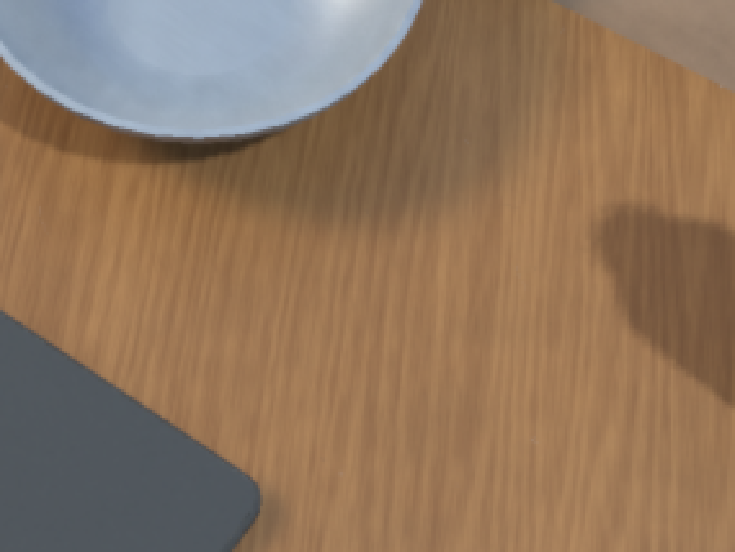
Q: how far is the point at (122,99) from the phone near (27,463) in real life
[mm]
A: about 135 mm
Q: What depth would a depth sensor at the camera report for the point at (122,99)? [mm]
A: about 711 mm
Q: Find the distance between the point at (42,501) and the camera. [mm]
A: about 645 mm
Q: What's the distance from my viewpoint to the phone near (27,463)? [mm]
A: about 651 mm
